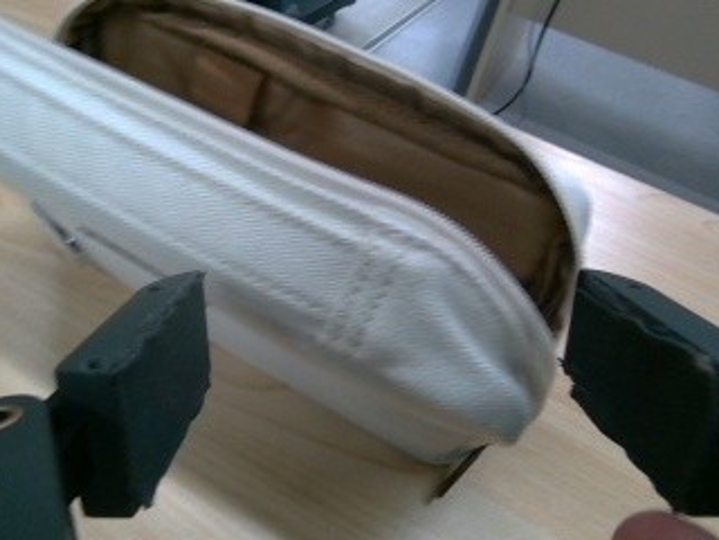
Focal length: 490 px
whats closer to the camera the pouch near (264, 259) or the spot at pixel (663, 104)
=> pouch near (264, 259)
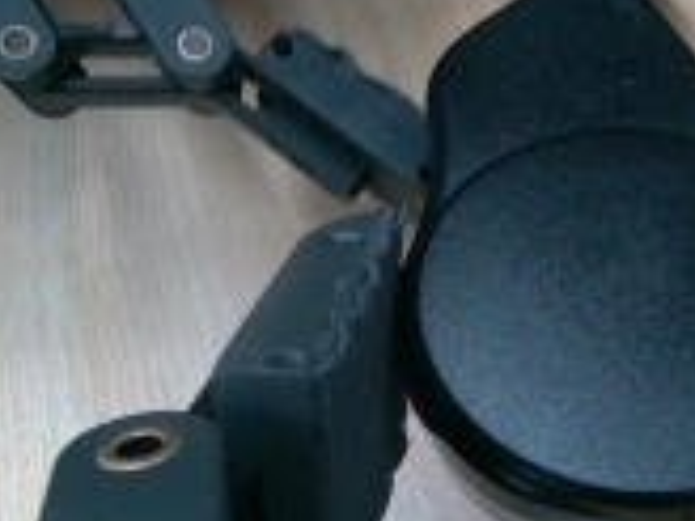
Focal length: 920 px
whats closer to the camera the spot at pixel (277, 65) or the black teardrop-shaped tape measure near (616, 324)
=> black teardrop-shaped tape measure near (616, 324)
